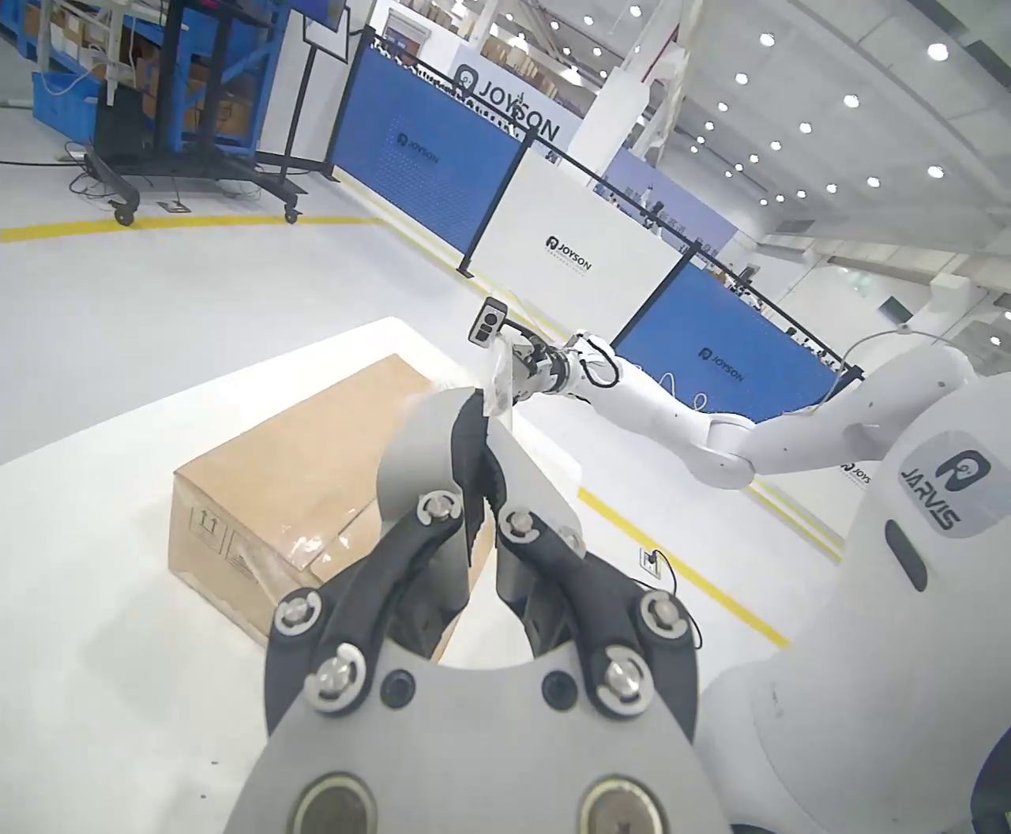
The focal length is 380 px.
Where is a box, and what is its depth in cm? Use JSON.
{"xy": [275, 511], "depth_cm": 28.2}
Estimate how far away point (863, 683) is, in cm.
28.8
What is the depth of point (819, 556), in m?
2.767
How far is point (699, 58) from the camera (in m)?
4.575
